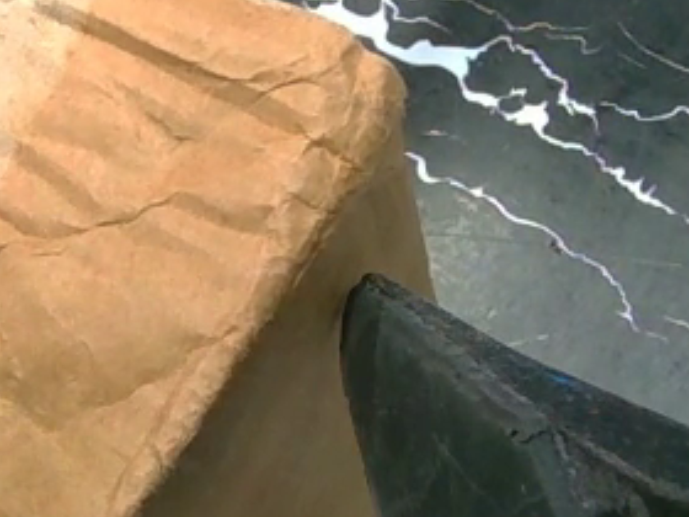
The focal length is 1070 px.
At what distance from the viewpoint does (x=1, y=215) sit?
13.0cm

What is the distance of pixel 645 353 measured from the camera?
330mm

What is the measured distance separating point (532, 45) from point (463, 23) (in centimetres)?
2.2

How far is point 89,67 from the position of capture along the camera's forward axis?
0.131 meters

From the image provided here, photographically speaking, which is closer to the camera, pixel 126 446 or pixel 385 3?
pixel 126 446

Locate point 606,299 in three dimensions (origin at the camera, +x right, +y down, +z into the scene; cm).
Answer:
(7.2, 1.1, 33.4)

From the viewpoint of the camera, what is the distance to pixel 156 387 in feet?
0.405

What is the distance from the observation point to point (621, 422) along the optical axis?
0.331 ft

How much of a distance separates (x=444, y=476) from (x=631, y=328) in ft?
0.741

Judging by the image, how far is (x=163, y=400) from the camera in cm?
12.3

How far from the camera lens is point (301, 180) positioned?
0.414 feet

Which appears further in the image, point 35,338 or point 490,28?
point 490,28

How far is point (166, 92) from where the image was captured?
12.9 cm

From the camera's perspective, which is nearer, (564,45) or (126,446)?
(126,446)

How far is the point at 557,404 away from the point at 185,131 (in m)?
0.053

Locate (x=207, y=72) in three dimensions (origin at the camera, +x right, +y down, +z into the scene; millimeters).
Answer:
(-17, -23, 129)

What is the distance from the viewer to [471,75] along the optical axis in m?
0.350

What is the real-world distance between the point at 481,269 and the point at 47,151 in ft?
0.727

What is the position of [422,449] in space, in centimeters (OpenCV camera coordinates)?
(0.8, 2.1, 12.3)

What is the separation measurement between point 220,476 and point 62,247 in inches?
1.38

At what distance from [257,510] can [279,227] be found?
0.049 m
